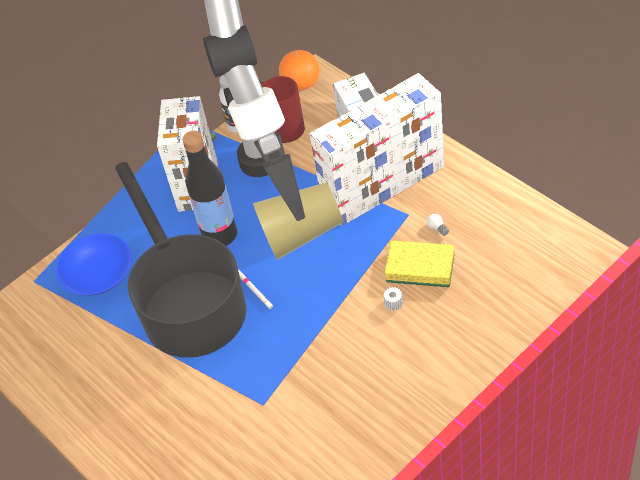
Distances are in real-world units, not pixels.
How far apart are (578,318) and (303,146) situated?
0.637 metres

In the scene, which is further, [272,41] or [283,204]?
[272,41]

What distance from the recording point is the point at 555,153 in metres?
2.954

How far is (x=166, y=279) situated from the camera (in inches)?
74.80

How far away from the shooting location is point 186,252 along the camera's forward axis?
187.3 cm

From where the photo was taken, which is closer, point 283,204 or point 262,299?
point 283,204

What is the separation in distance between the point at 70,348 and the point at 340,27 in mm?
1738

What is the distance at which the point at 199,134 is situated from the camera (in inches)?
70.35

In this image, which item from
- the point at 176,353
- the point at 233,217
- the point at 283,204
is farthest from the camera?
the point at 233,217

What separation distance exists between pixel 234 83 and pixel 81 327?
1.689 ft

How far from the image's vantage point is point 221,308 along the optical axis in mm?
1754

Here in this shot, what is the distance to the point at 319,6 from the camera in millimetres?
3410

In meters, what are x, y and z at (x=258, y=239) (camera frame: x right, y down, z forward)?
(-0.101, -0.001, 1.946)

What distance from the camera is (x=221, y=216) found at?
74.42 inches

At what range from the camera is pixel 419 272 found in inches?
72.20

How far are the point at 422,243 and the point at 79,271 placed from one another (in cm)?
56.5

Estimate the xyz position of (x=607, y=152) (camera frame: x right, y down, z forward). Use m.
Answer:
(0.716, -0.218, 2.937)
